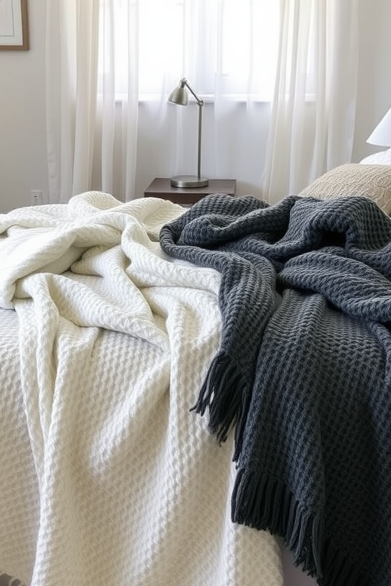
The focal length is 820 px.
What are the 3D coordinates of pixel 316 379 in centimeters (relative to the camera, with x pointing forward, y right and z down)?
(157, 23, 16)

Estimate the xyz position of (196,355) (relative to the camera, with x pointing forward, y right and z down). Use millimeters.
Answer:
(1653, 1, 125)

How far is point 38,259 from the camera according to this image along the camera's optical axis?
1972 millimetres

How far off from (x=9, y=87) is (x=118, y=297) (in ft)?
8.82

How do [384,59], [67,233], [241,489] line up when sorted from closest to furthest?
[241,489] < [67,233] < [384,59]

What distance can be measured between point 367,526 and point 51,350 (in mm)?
714

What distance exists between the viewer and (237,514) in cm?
157

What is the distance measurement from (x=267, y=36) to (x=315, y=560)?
119 inches

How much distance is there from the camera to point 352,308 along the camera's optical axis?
1.72m

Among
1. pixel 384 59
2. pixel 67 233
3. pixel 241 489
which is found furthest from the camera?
pixel 384 59

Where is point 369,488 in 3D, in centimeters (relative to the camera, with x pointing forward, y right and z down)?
(159, 33, 37)

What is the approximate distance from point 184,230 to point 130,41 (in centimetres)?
208

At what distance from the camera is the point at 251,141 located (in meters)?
4.21

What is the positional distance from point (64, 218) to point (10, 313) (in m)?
0.61

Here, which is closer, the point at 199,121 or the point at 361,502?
the point at 361,502

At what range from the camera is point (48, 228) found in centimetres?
238

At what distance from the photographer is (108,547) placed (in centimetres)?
169

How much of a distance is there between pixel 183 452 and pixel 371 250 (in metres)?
0.73

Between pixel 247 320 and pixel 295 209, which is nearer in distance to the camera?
pixel 247 320

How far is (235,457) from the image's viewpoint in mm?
1603

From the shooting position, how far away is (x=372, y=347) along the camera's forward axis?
1.62 m

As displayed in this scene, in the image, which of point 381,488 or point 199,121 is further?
point 199,121

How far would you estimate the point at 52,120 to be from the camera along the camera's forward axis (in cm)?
413
